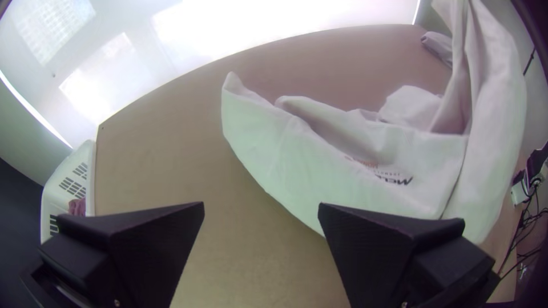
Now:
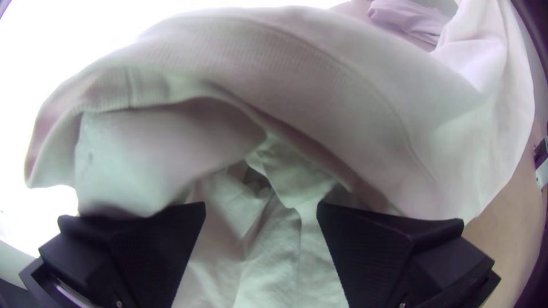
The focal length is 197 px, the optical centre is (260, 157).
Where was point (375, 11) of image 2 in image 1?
[426, 38]
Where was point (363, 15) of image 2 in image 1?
[419, 39]
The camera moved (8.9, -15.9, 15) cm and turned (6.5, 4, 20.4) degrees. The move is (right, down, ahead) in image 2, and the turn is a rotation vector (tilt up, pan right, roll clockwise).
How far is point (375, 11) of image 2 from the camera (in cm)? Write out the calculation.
In image 1: (426, 38)
Lens distortion: too large to triangulate
Estimated depth ≈ 28.3 cm
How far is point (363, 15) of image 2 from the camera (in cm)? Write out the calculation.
In image 1: (419, 39)
Lens distortion: too large to triangulate
Estimated depth ≈ 34.7 cm
